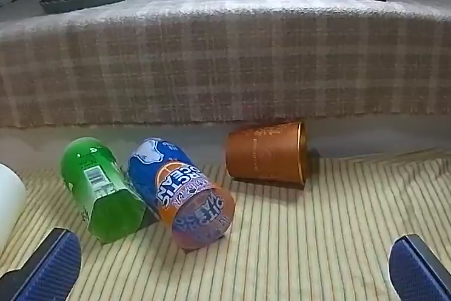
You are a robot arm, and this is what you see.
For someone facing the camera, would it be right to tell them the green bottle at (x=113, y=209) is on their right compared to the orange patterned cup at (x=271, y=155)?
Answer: yes
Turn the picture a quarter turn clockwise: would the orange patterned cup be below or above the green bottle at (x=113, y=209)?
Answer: below
